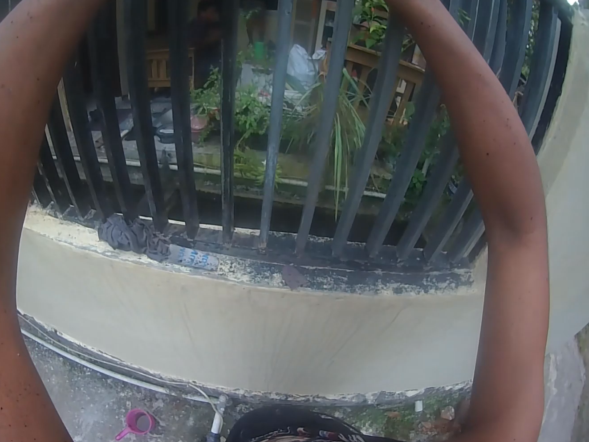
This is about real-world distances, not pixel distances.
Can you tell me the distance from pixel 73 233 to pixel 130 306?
222 mm

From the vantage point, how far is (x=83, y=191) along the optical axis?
42.6cm

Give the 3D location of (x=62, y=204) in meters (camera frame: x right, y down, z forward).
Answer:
(-0.500, -0.032, 0.436)

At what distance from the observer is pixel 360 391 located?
101.4 centimetres

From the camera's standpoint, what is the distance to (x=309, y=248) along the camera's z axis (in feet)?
1.570

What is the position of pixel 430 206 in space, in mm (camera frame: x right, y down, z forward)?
(222, -21, 408)

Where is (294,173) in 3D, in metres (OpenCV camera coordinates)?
(0.002, -0.274, 1.564)

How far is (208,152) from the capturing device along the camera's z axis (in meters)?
1.572

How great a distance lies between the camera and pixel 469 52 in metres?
0.168

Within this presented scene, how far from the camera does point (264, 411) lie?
1.683 ft

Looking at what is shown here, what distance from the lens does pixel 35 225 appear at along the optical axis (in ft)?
1.351

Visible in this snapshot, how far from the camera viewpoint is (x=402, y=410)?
3.955 feet

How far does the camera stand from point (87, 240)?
1.441ft
